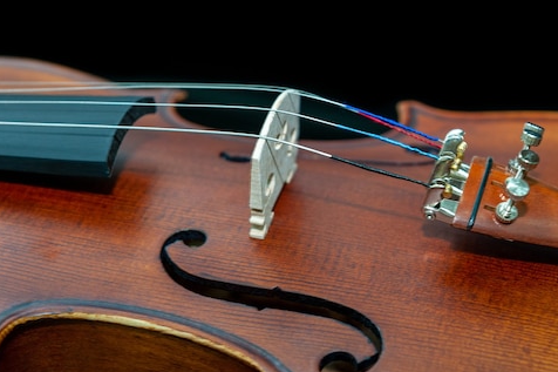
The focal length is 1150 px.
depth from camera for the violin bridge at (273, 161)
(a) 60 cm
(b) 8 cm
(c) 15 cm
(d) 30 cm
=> (d)
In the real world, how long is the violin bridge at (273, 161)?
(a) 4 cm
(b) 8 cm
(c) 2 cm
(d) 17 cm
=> (a)
